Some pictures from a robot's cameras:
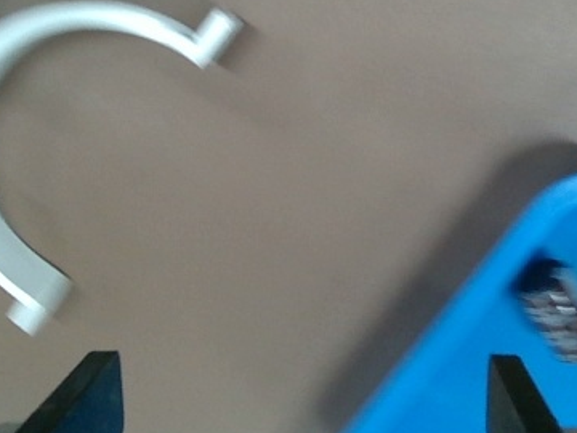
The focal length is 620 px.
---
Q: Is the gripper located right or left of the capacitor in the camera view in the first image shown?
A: left
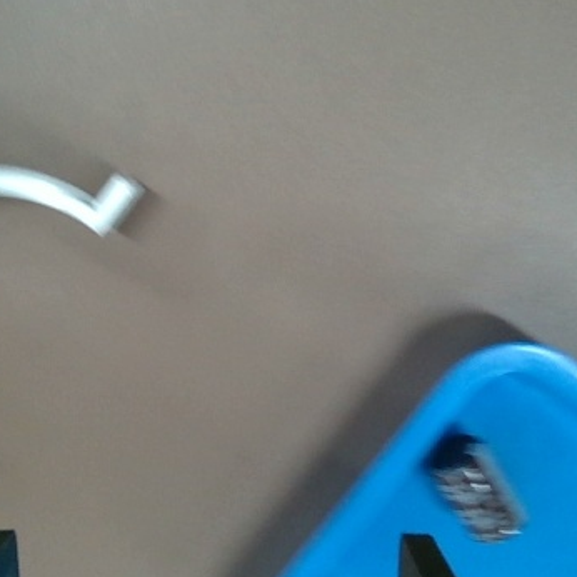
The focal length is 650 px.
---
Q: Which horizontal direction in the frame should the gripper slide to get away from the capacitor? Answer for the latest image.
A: left
